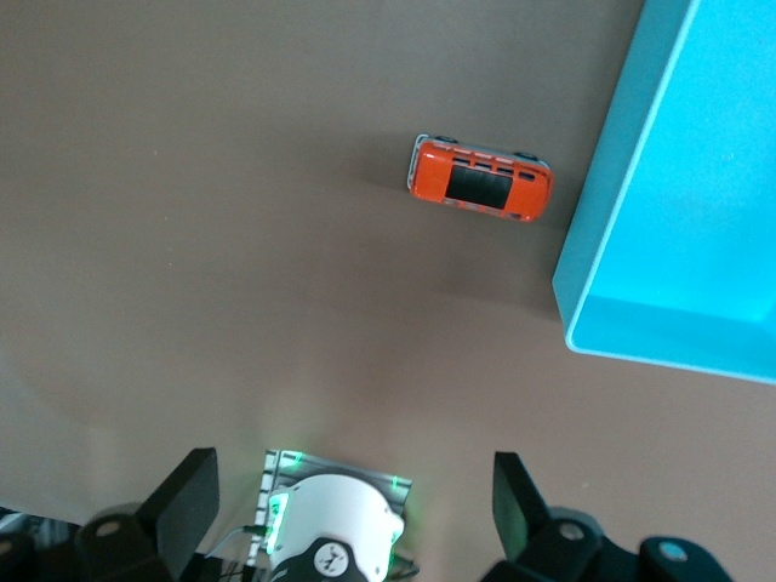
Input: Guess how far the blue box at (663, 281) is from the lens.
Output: approx. 46.2 centimetres
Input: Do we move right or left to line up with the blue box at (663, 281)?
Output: right
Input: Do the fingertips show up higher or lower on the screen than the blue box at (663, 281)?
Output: lower
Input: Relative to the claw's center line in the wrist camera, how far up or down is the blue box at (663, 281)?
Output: up 3.6 centimetres
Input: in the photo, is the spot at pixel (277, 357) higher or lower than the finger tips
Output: higher
